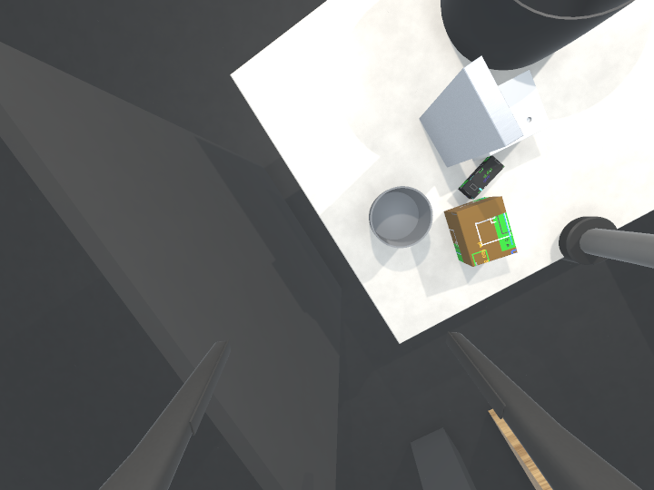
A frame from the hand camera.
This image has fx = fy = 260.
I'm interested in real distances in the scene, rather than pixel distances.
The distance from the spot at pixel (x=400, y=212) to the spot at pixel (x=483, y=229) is 5.6 inches.
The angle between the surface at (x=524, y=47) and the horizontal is 87°.
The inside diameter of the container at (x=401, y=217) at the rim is 3.9 inches.
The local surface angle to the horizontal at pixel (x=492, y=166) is 0°.
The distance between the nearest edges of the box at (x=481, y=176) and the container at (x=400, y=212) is 3.0 inches.
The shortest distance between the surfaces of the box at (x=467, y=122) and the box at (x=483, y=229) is 3.0 inches.
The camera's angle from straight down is 10°.
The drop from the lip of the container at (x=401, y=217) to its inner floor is 2.4 inches.
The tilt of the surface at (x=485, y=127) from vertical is 0°.
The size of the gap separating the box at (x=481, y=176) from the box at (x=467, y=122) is 1.4 inches.
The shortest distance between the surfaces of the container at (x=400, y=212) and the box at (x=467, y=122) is 3.1 inches.
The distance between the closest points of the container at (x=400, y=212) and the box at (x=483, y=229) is 1.6 inches.
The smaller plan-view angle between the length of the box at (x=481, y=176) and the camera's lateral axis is 50°.
